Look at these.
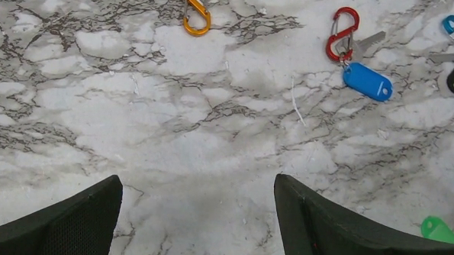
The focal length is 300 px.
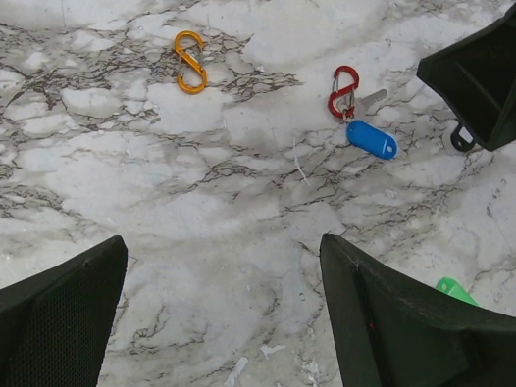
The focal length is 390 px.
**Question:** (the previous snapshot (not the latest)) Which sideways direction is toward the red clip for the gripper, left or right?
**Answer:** Right.

